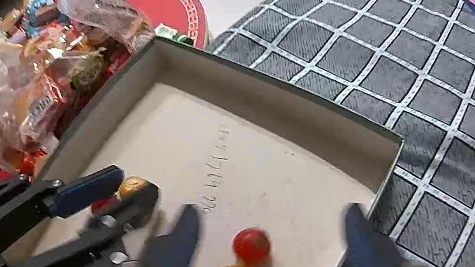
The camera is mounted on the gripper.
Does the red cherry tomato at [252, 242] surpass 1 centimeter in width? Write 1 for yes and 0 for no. 1
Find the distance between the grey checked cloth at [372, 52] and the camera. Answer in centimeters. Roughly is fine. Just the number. 22
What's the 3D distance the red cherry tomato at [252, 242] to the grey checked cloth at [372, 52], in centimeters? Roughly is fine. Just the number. 17
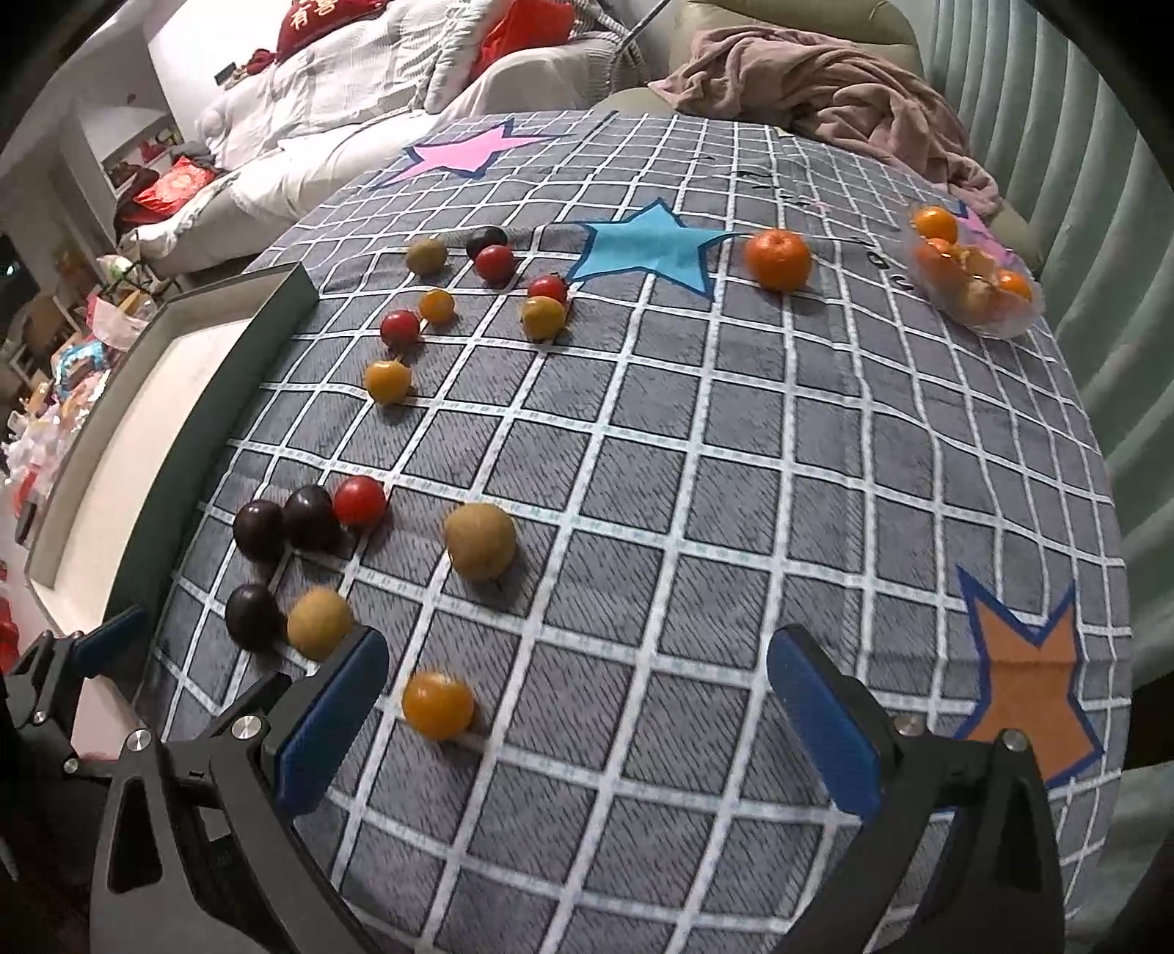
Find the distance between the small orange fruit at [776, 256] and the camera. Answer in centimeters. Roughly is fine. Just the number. 20
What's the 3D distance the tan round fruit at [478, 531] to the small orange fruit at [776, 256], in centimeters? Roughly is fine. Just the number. 21
